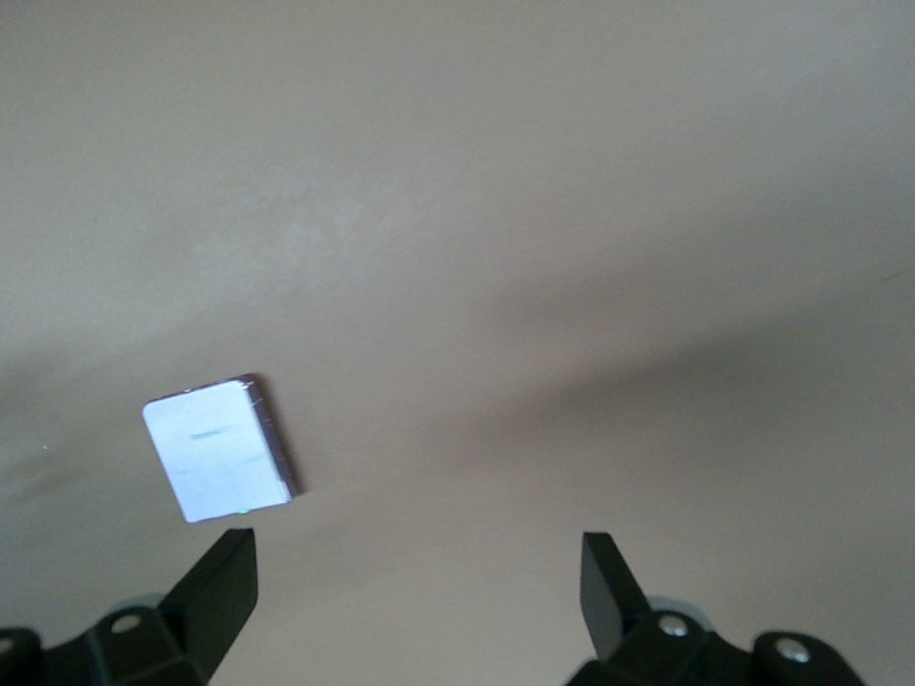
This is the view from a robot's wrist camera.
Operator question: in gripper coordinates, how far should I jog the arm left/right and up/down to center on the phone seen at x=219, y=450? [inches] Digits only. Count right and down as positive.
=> -5.4, 1.1
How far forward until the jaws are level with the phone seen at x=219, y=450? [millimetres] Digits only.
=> 179
